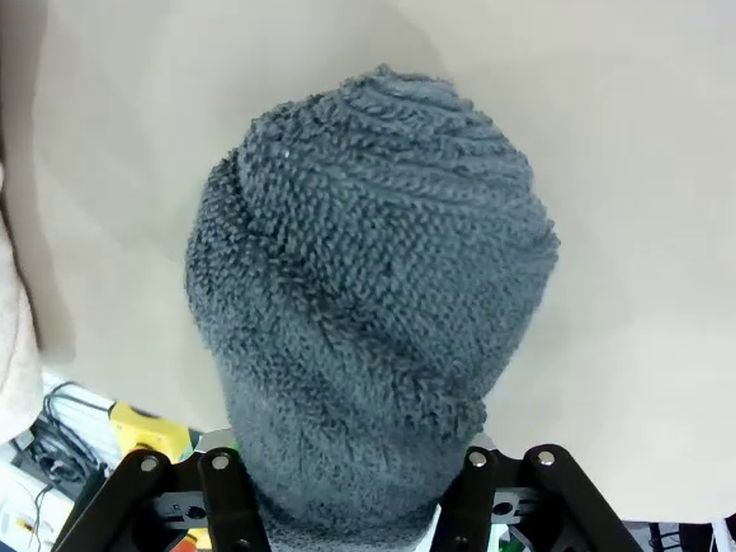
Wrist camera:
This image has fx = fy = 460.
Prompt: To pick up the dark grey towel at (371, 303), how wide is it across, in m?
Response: My estimate is 0.074 meters.

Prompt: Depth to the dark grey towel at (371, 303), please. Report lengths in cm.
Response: Roughly 8.3 centimeters.

